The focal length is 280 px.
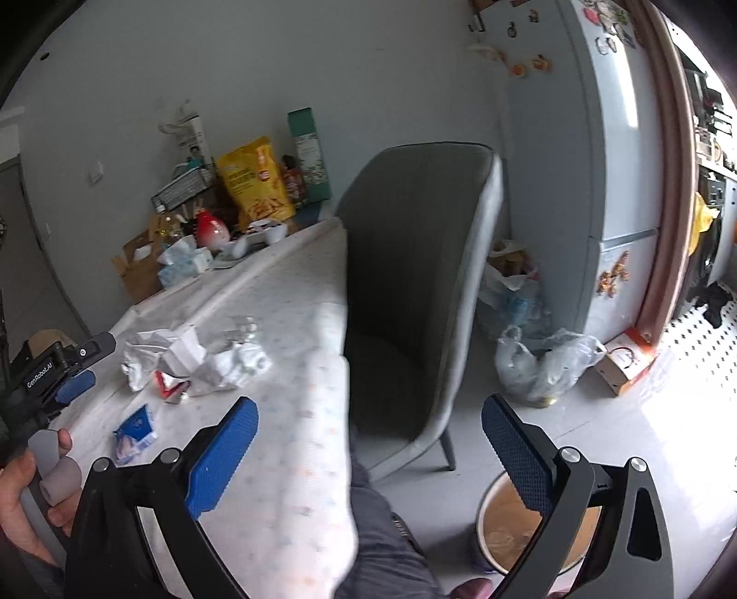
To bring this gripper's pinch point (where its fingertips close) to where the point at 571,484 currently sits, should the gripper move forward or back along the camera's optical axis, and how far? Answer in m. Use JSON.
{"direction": "back", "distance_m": 0.079}

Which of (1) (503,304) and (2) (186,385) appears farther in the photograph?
(1) (503,304)

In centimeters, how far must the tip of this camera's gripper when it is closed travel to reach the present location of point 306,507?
11.6

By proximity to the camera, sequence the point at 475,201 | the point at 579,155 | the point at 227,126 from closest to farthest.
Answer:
1. the point at 475,201
2. the point at 579,155
3. the point at 227,126

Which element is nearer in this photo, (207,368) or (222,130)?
(207,368)

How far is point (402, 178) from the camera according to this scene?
1.703 feet

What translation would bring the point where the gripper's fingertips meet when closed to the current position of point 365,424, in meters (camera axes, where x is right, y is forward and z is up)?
(-0.006, 0.402, -0.177)

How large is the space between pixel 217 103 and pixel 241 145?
223 mm

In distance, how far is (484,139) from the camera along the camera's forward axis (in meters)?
0.90

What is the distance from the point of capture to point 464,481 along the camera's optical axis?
75.1 cm

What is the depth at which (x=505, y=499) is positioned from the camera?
504 millimetres

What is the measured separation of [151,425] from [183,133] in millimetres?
1009

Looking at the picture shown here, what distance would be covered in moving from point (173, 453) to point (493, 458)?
956 millimetres

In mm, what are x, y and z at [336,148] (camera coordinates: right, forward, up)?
(-119, 909, 618)

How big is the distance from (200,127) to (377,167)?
29.85 inches

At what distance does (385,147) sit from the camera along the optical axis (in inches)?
36.19

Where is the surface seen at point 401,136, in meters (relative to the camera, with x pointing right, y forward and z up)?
(0.122, 0.896, 0.668)

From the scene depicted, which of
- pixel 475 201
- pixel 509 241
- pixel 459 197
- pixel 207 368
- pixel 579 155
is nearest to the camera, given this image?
pixel 207 368

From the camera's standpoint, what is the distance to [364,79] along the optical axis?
75.9cm

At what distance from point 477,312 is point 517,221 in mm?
454

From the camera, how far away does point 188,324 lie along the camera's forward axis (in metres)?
0.41

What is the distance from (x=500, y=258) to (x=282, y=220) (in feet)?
2.71

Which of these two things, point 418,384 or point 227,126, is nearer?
point 418,384

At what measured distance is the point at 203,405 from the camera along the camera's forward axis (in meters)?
0.26

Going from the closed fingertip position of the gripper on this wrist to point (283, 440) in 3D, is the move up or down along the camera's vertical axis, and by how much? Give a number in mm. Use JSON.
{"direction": "down", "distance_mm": 66}

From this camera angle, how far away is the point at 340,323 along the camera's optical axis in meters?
0.36

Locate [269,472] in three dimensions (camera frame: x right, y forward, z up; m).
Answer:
(-0.078, 0.189, -0.123)
